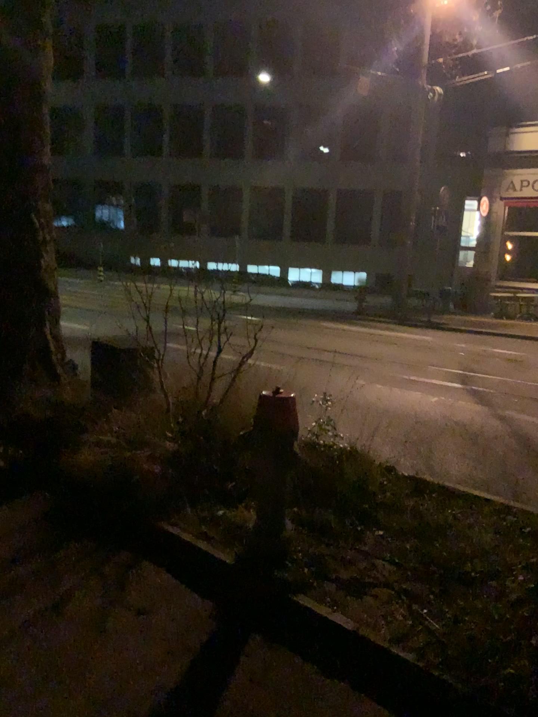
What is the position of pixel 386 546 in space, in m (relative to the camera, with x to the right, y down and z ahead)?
(0.57, 0.94, 2.87)

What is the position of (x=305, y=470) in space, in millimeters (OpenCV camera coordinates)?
(220, 704, 3504)

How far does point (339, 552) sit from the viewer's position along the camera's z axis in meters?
2.82

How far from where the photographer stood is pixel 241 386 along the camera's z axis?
13.3ft

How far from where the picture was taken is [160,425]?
3.94 meters

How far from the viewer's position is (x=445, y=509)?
320 centimetres

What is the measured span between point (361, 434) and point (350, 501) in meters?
0.60

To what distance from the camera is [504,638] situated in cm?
211

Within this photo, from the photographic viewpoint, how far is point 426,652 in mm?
2158

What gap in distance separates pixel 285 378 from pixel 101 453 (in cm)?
132

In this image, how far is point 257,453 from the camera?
2.77 m

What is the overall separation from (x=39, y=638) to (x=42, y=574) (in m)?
0.48

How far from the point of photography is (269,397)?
270cm

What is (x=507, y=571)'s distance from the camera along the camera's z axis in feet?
7.79

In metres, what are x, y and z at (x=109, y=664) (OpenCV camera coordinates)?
(-0.57, 1.13, 2.16)
